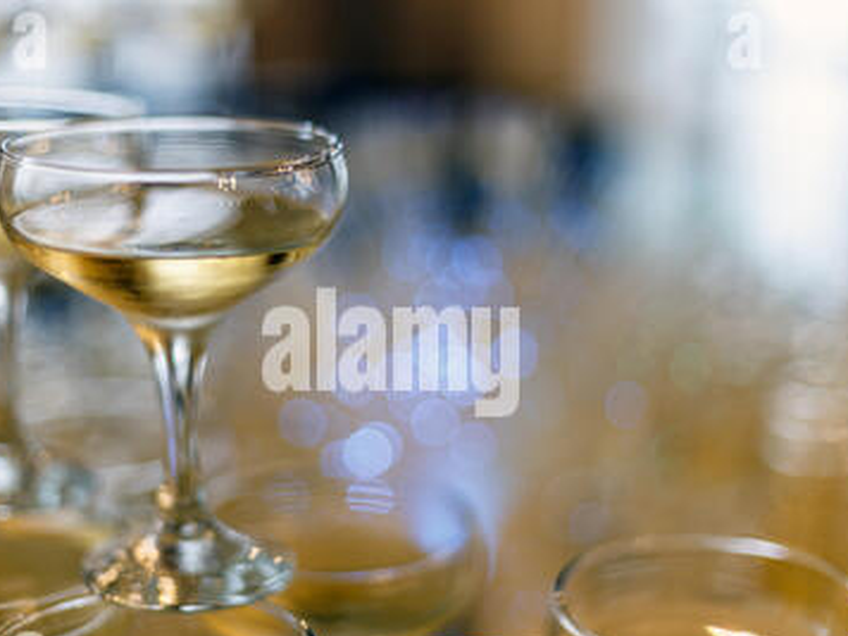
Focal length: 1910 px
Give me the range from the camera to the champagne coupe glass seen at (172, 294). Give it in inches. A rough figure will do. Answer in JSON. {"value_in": 20}
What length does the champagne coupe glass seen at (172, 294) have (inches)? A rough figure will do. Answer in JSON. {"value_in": 5}
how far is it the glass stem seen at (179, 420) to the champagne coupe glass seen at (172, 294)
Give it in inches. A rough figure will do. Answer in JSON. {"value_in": 2}
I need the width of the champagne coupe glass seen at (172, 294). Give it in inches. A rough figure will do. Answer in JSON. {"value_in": 3}
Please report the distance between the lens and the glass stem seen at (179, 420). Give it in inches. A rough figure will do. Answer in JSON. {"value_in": 22}
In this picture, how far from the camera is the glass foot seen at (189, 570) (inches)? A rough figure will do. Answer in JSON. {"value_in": 21}
